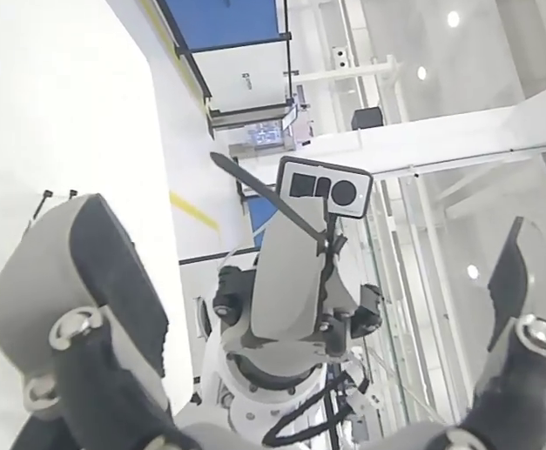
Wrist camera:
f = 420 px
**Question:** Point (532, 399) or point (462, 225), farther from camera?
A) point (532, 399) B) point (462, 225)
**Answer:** B) point (462, 225)

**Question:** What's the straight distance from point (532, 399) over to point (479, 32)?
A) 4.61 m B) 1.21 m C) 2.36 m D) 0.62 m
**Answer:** A) 4.61 m

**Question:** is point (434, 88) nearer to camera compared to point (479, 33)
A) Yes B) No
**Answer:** B) No

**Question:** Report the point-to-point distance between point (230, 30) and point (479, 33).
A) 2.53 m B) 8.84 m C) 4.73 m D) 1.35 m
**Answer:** A) 2.53 m

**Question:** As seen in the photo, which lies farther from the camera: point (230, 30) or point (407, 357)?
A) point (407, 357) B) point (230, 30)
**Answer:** A) point (407, 357)

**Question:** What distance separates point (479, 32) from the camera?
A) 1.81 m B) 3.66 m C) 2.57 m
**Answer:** B) 3.66 m

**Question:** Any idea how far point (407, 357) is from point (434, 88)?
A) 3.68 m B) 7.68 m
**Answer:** A) 3.68 m

